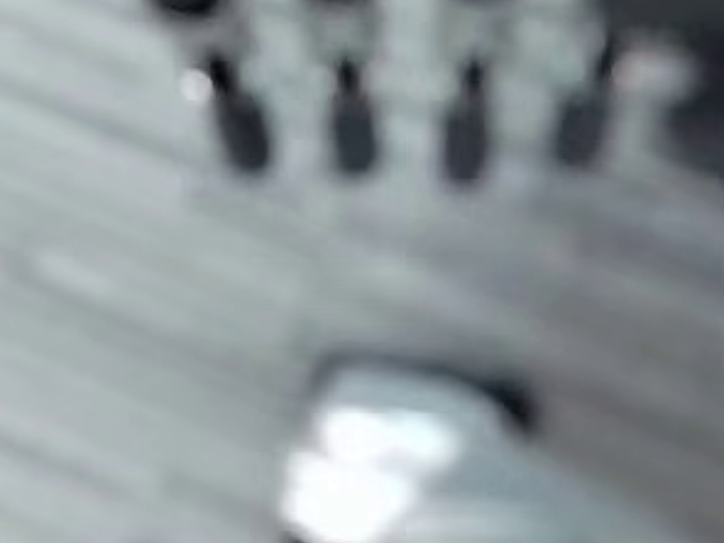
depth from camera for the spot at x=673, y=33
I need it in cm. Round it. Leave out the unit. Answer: 11
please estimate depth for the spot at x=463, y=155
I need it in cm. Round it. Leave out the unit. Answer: 15
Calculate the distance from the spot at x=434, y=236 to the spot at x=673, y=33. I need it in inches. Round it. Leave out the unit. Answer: 20
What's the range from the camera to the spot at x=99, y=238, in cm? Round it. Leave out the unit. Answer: 66
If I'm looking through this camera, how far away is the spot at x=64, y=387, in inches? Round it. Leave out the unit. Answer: 25
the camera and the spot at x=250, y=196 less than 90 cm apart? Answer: yes
